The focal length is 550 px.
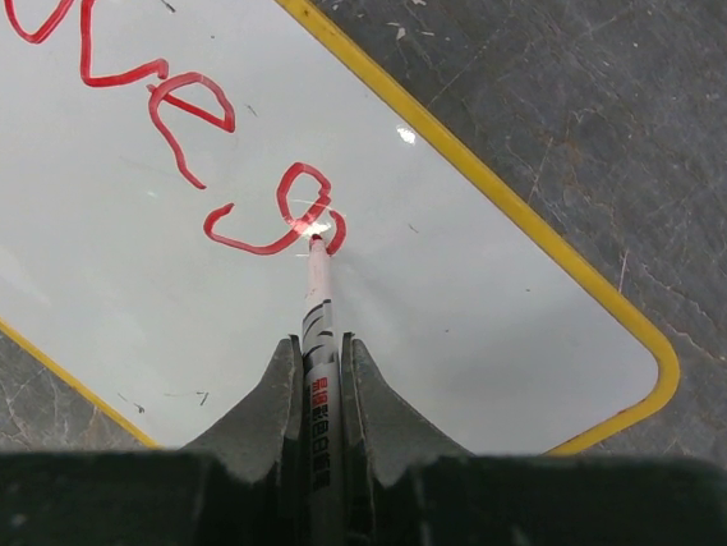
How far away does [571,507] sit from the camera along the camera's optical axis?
3.3cm

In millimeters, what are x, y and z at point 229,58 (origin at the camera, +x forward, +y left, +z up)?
(167, 41, 65)

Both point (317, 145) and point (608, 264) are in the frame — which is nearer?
point (317, 145)

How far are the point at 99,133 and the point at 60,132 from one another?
0.055 ft

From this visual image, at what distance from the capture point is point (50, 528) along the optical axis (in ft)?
0.10

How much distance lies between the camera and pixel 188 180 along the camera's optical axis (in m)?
0.19

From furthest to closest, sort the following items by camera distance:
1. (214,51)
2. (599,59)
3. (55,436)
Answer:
(599,59) → (55,436) → (214,51)

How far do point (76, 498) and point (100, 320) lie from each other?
0.741 ft

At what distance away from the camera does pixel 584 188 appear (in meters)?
0.37

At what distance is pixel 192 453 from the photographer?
0.112ft

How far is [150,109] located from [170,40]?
0.02m

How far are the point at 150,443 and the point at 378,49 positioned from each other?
258 millimetres

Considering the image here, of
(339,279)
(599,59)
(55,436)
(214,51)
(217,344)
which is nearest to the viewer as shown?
(214,51)

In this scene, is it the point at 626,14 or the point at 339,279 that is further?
the point at 626,14

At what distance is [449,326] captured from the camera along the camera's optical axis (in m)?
0.19

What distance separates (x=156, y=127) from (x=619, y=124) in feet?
1.01

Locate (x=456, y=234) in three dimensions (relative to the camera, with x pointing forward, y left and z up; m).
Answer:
(0.173, -0.029, 0.012)

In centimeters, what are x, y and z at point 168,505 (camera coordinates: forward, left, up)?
(3.2, 1.2, -1.4)

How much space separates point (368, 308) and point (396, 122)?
0.215 feet

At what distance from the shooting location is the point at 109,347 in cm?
24.1

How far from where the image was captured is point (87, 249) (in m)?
0.22

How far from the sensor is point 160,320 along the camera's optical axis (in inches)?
8.86
